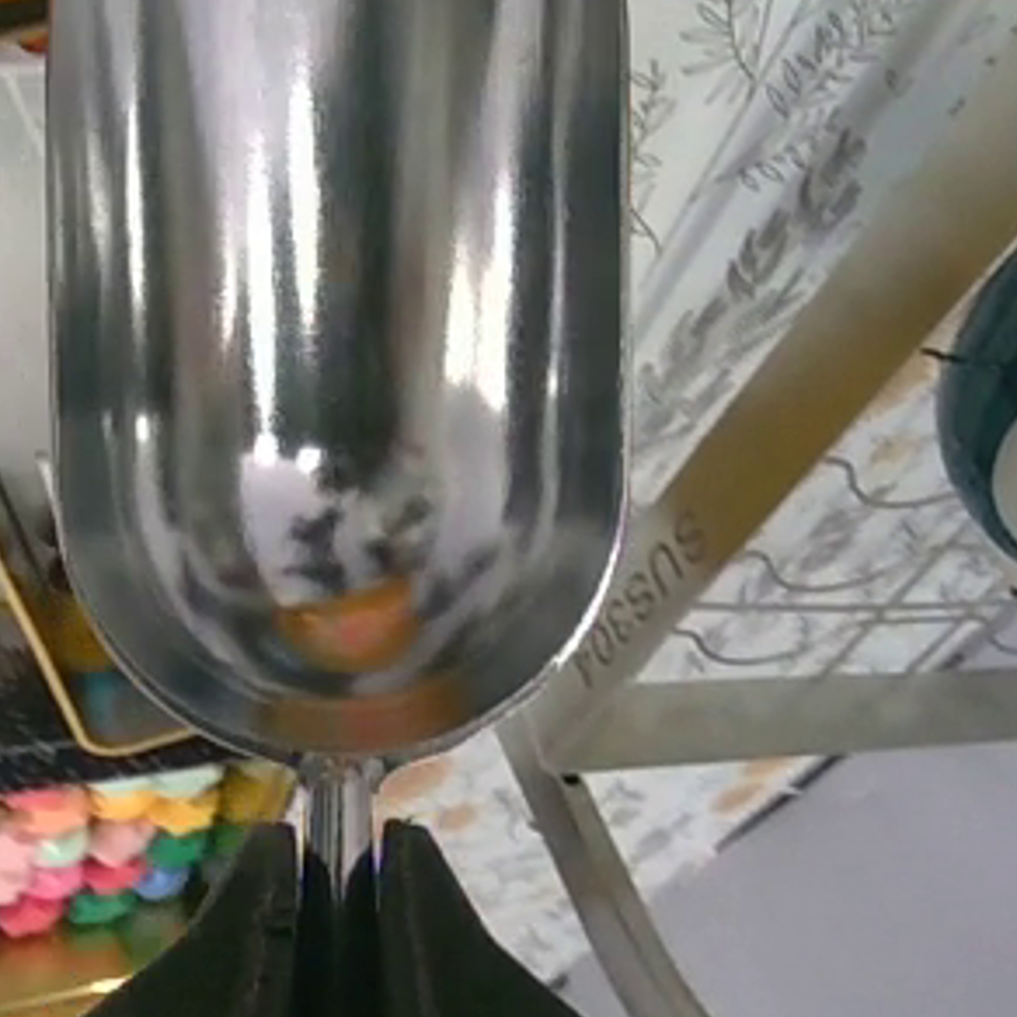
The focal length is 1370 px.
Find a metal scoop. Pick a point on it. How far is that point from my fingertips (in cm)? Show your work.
Where the fingertips would meet: at (343, 836), depth ~ 14.9 cm
Metal scoop: at (336, 71), depth ~ 11.1 cm
Ahead = object depth - fingertip depth = 11.1 - 14.9 = -3.8 cm
Right of the fingertips ~ 0.0 cm
Down from the fingertips ~ -6.7 cm
Distance = sqrt(ahead**2 + right**2 + down**2) = sqrt((-3.8)**2 + 0.0**2 + (-6.7)**2) = 7.7 cm
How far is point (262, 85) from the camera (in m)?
0.112
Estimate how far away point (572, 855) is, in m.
0.392
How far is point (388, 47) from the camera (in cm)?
11.0
